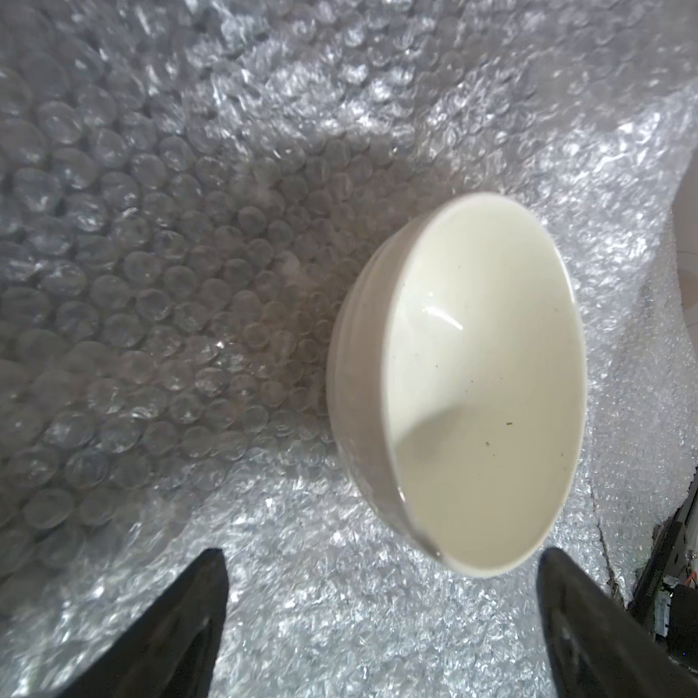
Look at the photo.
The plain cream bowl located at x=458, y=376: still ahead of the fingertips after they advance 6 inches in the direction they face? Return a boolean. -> false
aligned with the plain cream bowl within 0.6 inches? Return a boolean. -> false
